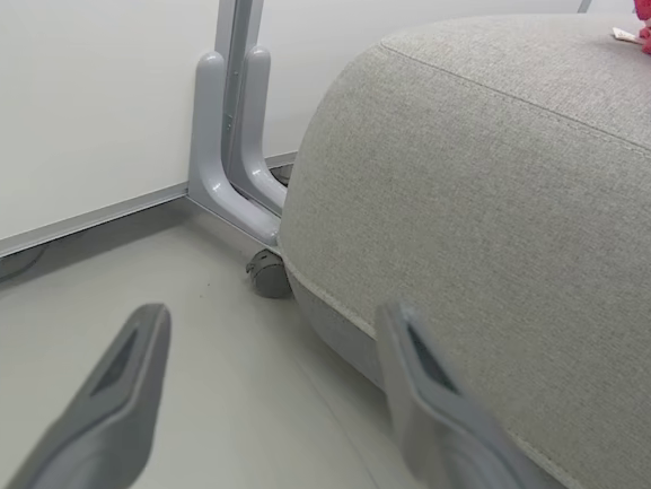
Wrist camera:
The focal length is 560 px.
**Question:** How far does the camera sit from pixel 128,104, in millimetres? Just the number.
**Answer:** 583

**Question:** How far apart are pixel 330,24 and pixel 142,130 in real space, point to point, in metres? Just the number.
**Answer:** 0.320

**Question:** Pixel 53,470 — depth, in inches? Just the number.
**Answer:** 2.6

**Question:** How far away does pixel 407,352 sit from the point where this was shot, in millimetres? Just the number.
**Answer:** 85

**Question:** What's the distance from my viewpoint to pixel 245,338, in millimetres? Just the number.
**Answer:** 611

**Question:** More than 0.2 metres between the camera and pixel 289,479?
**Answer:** yes

